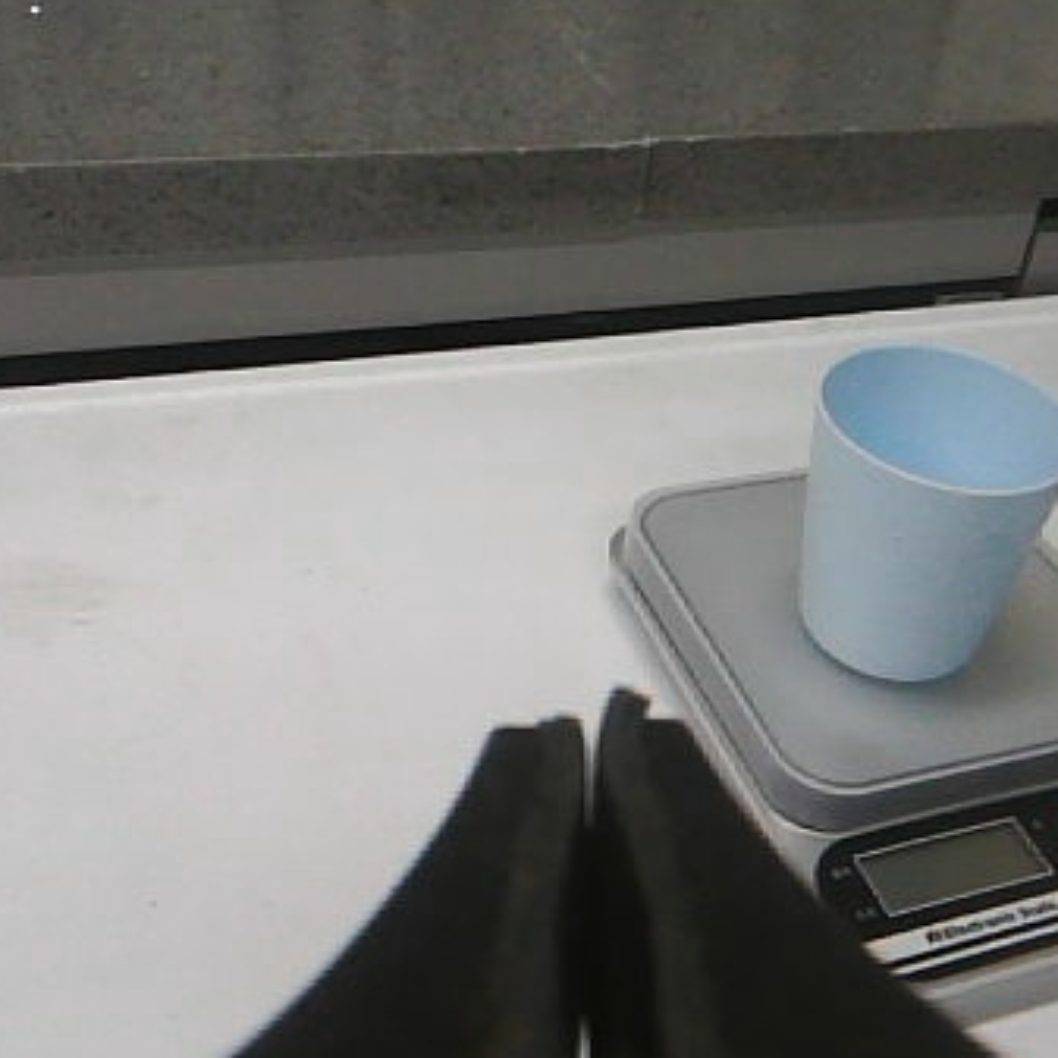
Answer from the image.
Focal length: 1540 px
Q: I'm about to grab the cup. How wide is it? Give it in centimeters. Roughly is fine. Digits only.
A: 7
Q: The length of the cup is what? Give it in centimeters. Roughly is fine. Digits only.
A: 10
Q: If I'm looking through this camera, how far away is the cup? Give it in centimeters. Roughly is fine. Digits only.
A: 43
